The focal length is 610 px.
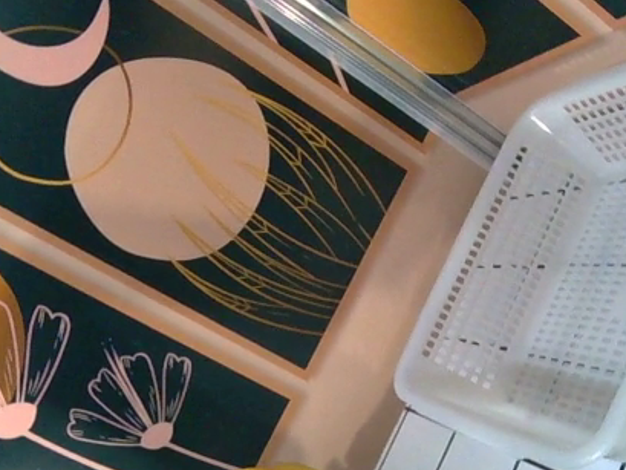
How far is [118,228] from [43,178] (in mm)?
103

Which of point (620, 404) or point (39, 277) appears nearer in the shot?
point (620, 404)

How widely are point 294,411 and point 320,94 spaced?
419 millimetres

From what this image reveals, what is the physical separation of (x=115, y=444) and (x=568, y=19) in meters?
0.679

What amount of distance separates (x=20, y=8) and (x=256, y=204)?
35.8 centimetres

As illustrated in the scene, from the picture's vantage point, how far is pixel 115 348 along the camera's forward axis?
706 mm

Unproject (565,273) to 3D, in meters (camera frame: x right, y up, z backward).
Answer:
(0.256, -0.040, -0.638)

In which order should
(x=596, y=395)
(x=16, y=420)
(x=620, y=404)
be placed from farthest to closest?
1. (x=16, y=420)
2. (x=596, y=395)
3. (x=620, y=404)

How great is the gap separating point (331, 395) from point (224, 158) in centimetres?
34.3

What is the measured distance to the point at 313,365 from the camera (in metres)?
0.797

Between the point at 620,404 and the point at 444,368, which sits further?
the point at 444,368

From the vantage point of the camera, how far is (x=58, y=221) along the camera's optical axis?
689mm

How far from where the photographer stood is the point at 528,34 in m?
0.676

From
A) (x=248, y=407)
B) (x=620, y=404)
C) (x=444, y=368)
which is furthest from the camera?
(x=248, y=407)

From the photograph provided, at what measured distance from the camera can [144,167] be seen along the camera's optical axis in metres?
0.729

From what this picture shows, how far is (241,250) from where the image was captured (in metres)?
0.770

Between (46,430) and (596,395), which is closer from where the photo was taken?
(596,395)

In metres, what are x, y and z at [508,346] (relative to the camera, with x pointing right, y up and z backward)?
(0.202, -0.117, -0.639)

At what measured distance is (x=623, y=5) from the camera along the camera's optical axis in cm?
58.6

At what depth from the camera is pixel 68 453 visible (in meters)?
0.680

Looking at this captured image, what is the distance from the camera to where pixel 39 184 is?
68.2 centimetres

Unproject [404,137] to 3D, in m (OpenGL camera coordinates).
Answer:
(0.124, 0.133, -0.859)

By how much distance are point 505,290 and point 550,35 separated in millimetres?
268
